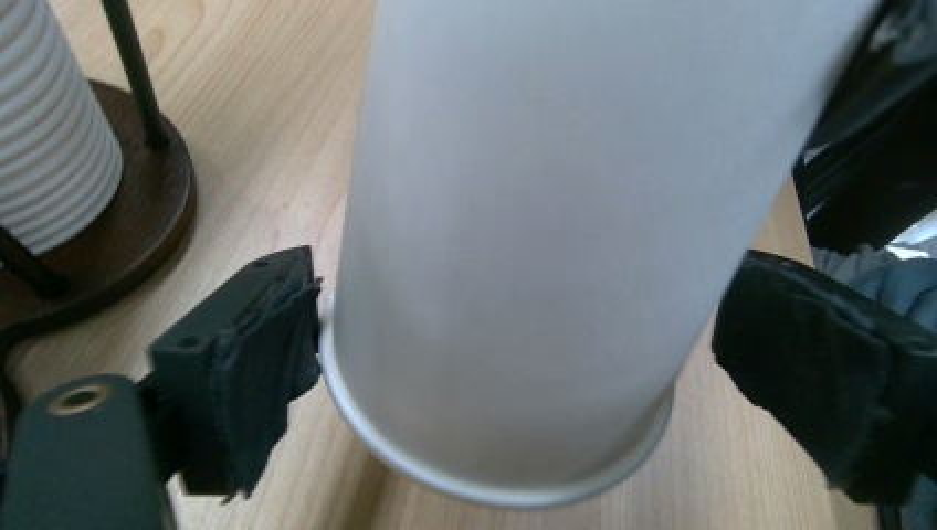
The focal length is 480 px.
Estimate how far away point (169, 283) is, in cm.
16.4
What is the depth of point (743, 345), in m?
0.084
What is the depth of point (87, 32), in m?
0.216
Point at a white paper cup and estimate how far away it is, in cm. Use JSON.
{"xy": [60, 149], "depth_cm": 13.5}
